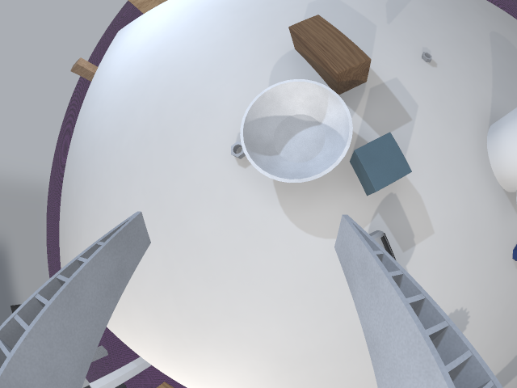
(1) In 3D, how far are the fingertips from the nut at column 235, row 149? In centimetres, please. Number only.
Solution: 15.3
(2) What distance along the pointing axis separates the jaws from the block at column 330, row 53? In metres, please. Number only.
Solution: 0.131
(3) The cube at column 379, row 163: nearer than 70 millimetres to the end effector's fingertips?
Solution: nope
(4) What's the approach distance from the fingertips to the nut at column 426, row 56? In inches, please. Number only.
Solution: 5.8
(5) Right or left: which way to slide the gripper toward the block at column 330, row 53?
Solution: right
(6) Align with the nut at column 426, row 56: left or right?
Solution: right
